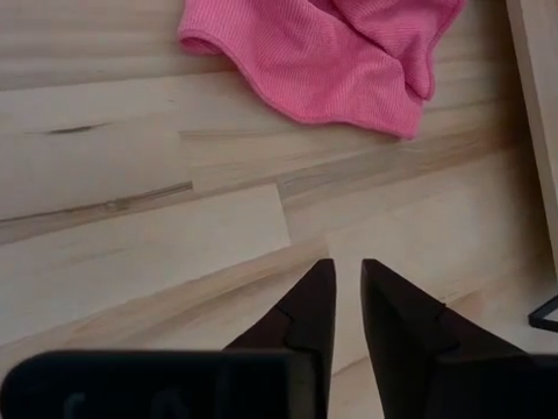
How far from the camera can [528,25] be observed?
0.29 meters

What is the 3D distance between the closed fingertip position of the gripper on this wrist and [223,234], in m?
0.13

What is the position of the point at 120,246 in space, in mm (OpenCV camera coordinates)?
(-82, 19, 203)

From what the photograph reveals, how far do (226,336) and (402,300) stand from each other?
169 millimetres

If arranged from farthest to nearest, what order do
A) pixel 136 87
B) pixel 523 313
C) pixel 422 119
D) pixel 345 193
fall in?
pixel 523 313
pixel 422 119
pixel 345 193
pixel 136 87

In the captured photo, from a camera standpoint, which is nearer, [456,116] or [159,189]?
[159,189]

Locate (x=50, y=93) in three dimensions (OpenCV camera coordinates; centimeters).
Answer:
(-11.0, -5.6, 19.3)

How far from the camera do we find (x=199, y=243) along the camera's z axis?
21.9 centimetres

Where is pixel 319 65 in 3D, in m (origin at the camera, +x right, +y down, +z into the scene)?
(0.026, -0.093, 0.243)

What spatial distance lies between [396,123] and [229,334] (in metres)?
0.18

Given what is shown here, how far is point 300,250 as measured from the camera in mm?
246

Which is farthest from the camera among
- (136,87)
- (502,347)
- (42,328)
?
(136,87)

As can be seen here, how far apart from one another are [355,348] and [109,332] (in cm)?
15.7

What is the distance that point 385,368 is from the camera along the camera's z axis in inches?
3.15

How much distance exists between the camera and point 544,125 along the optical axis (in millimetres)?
299

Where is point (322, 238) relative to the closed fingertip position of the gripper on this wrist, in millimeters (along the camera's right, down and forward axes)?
(10, -1, 146)

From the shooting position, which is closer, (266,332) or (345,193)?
(266,332)

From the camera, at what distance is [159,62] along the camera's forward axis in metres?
0.21

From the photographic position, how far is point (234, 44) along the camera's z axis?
0.21 metres

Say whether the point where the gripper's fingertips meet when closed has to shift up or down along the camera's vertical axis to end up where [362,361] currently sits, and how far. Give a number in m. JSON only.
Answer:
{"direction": "down", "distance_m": 0.089}

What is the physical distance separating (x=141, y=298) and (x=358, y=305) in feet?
0.47

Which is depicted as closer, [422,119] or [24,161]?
[24,161]

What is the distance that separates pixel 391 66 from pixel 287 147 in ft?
0.30

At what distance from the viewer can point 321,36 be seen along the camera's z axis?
0.23 m

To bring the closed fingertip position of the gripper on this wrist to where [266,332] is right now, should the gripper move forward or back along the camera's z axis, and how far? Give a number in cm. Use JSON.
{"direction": "back", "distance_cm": 4.4}

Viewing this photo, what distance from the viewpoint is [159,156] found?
0.21m

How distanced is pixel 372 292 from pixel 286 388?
56mm
